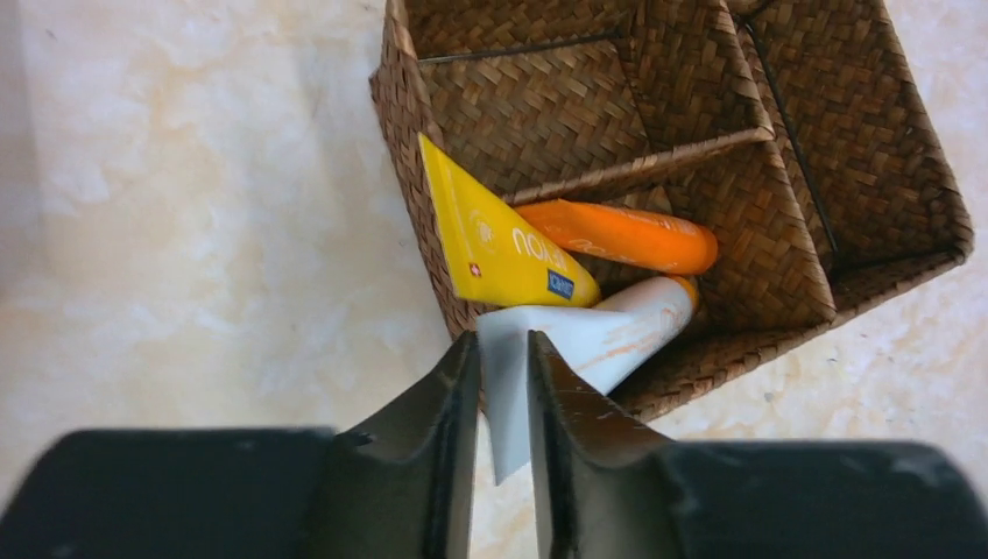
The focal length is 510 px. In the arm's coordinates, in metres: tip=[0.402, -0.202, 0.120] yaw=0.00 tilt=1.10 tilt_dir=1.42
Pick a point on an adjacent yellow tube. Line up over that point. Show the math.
Adjacent yellow tube: pixel (513, 270)
Going straight down, the gripper lands at: (442, 362)
Error right in the image ≈ 0.002 m
Error up in the image ≈ 0.022 m
Image right, in the arm's axes = (cos(yaw), sin(yaw)) = (cos(0.00), sin(0.00)) = (1.000, 0.000)
Image up, in the arm's axes = (-sin(yaw), cos(yaw)) = (0.000, 1.000)
Move = error right · image right + error up · image up = 0.002 · (1.000, 0.000) + 0.022 · (0.000, 1.000) = (0.002, 0.022) m
Target = tip + move = (0.402, -0.202) + (0.002, 0.022) = (0.404, -0.180) m
Distance to move = √(0.002² + 0.022²) = 0.022 m
Lined up already (within 0.02 m)? 0.022 ≥ 0.02, so no
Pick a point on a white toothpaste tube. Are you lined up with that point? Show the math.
White toothpaste tube: pixel (608, 337)
Going straight down, the gripper lands at: (442, 362)
Error right in the image ≈ 0.047 m
Error up in the image ≈ 0.006 m
Image right, in the arm's axes = (cos(yaw), sin(yaw)) = (cos(0.00), sin(0.00)) = (1.000, 0.000)
Image up, in the arm's axes = (-sin(yaw), cos(yaw)) = (0.000, 1.000)
Move = error right · image right + error up · image up = 0.047 · (1.000, 0.000) + 0.006 · (0.000, 1.000) = (0.047, 0.006) m
Target = tip + move = (0.402, -0.202) + (0.047, 0.006) = (0.449, -0.196) m
Distance to move = √(0.047² + 0.006²) = 0.047 m
Lined up (within 0.02 m)? 0.047 ≥ 0.02, so no
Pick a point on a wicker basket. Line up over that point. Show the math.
Wicker basket: pixel (656, 105)
Going straight down, the gripper lands at: (442, 362)
Error right in the image ≈ 0.114 m
Error up in the image ≈ 0.145 m
Image right, in the arm's axes = (cos(yaw), sin(yaw)) = (cos(0.00), sin(0.00)) = (1.000, 0.000)
Image up, in the arm's axes = (-sin(yaw), cos(yaw)) = (0.000, 1.000)
Move = error right · image right + error up · image up = 0.114 · (1.000, 0.000) + 0.145 · (0.000, 1.000) = (0.114, 0.145) m
Target = tip + move = (0.402, -0.202) + (0.114, 0.145) = (0.516, -0.057) m
Distance to move = √(0.114² + 0.145²) = 0.184 m
Lined up already (within 0.02 m)? 0.184 ≥ 0.02, so no
